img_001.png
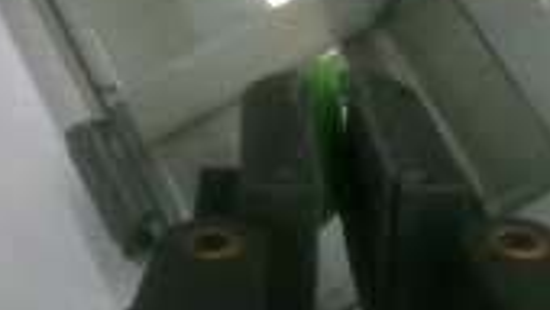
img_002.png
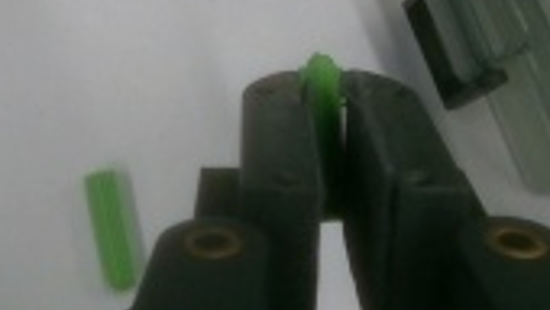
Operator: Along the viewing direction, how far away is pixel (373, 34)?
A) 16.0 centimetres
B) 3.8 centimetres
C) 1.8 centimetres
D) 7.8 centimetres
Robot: A)
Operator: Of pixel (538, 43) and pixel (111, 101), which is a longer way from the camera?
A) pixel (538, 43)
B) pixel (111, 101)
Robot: B)
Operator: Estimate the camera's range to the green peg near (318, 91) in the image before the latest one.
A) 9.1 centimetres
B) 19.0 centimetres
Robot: A)
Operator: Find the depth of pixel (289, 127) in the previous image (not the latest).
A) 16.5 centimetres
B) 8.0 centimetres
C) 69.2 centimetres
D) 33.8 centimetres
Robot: B)
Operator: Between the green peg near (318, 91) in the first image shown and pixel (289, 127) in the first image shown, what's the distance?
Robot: 1.2 centimetres
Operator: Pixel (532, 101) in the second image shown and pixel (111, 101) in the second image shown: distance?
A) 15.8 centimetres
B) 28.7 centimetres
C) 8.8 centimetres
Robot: C)
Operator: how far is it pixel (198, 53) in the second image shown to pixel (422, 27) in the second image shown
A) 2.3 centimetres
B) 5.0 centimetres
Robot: B)
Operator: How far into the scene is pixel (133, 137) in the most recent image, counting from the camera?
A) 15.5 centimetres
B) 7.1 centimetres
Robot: A)
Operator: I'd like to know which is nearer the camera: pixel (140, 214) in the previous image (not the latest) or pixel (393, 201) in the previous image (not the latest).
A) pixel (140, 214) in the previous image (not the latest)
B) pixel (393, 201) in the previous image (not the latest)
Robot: B)
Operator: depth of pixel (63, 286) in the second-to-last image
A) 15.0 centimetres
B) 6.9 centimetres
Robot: A)
